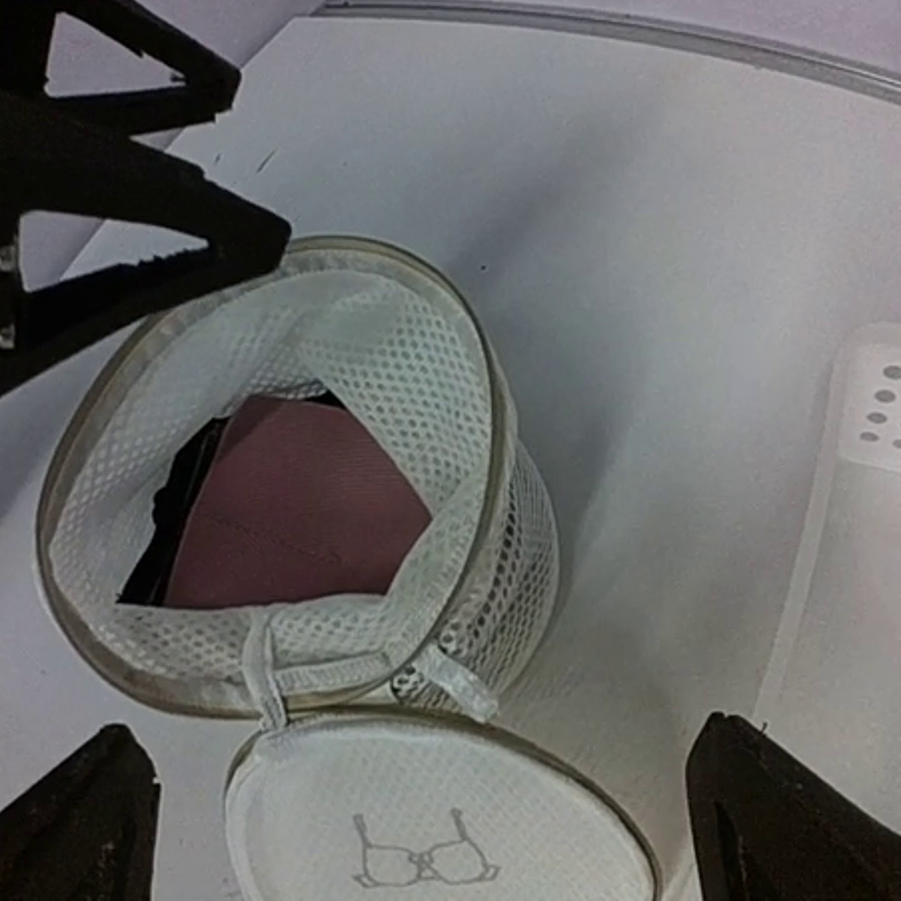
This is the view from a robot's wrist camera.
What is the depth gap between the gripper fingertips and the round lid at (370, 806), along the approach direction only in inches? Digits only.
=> 3
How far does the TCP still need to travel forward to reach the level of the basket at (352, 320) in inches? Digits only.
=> 7
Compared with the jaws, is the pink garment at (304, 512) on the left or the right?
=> left
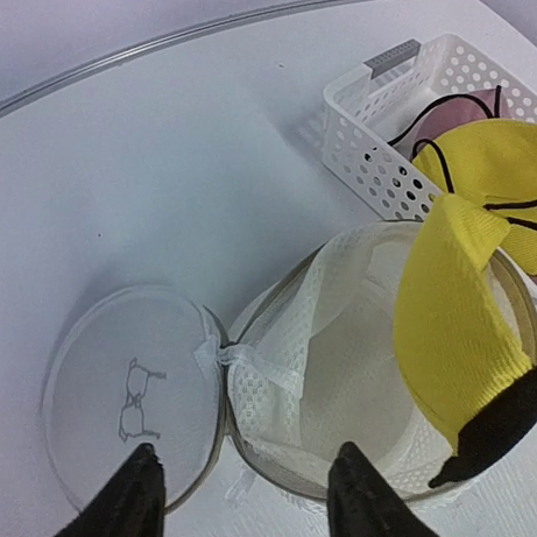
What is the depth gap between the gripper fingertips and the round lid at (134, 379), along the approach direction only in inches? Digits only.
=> 6
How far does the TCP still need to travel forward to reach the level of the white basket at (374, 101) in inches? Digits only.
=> 12
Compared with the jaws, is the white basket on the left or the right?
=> right
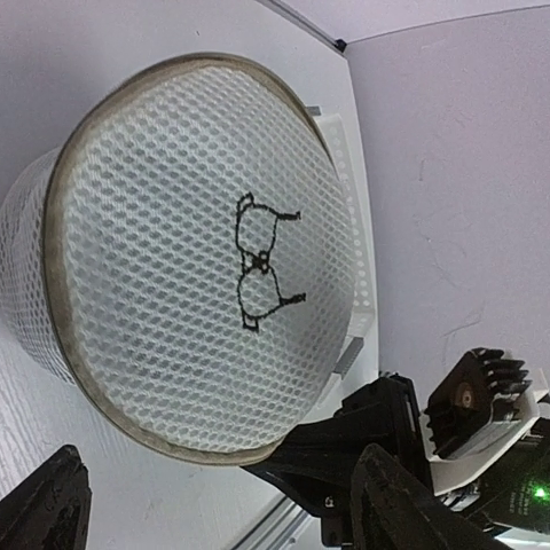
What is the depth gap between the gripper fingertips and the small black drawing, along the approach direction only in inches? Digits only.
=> 3
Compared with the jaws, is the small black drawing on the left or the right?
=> right
